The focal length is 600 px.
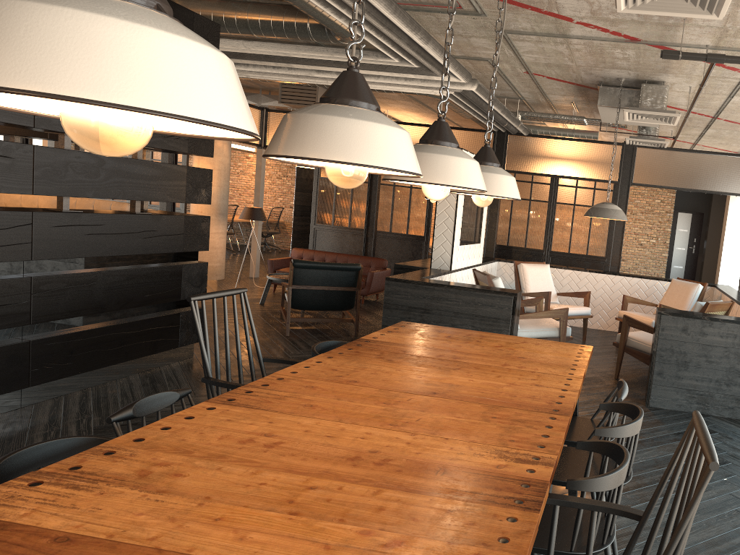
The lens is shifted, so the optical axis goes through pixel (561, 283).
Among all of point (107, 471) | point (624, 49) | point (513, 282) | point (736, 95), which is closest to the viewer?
point (107, 471)

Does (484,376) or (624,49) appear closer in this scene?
(484,376)

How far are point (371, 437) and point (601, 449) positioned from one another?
818 millimetres

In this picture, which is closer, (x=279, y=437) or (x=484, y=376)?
(x=279, y=437)

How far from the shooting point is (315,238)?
10.8m

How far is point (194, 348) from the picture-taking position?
5.34 metres

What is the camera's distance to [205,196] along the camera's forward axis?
493 centimetres

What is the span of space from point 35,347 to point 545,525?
140 inches

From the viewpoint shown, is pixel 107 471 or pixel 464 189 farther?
pixel 464 189

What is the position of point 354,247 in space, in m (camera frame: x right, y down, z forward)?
(-3.70, -0.65, 10.78)

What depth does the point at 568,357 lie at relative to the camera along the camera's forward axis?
311 cm

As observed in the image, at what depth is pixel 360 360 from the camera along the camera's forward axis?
2618mm

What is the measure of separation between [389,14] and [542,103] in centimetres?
479

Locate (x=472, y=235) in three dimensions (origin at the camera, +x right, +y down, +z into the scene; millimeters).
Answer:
(-1045, -571, 7096)

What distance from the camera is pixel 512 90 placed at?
7.93m

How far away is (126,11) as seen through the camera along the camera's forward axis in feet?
2.27

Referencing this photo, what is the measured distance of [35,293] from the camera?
3.60 metres

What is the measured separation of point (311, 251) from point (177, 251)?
174 inches

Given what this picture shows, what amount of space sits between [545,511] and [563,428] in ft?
1.08

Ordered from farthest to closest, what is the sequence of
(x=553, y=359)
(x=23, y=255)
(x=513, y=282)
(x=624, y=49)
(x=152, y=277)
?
(x=513, y=282) > (x=624, y=49) > (x=152, y=277) > (x=23, y=255) > (x=553, y=359)

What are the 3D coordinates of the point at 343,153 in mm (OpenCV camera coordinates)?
(-463, -277, 1279)

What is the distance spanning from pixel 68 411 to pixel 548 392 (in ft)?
10.6

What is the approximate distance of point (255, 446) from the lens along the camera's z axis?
64.3 inches
